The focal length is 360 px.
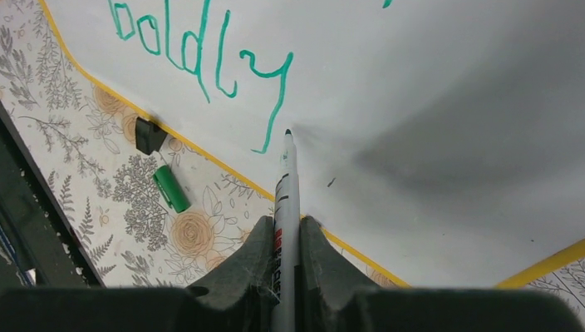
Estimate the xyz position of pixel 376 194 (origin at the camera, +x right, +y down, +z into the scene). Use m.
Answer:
(0.044, 0.015, 0.188)

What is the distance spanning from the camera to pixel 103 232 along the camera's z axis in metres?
0.33

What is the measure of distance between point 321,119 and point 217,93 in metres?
0.07

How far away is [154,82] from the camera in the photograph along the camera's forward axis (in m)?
0.24

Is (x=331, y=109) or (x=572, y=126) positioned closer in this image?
(x=572, y=126)

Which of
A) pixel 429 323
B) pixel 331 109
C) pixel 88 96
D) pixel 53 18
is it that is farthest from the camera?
pixel 88 96

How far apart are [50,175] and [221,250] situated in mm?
192

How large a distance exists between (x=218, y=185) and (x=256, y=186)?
0.169 ft

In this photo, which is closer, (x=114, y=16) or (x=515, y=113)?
(x=515, y=113)

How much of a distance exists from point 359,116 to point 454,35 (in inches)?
2.10

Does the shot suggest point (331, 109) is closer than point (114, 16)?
Yes

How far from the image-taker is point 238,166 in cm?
25.5

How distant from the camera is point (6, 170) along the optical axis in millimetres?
357

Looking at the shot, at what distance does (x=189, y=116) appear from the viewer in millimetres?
244

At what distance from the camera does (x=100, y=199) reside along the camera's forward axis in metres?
0.33

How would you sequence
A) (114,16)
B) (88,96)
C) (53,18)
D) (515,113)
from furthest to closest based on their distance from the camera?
(88,96) → (53,18) → (114,16) → (515,113)

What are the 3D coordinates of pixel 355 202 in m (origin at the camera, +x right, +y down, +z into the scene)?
(0.036, 0.021, 0.204)

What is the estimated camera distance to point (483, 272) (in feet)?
0.59

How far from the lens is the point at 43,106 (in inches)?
13.52

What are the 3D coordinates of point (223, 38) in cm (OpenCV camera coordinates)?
(-3.3, -6.1, 17.5)

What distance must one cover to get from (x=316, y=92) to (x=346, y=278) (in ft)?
0.33

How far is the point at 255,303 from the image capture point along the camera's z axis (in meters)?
0.07

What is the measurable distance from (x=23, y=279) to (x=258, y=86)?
34.0cm
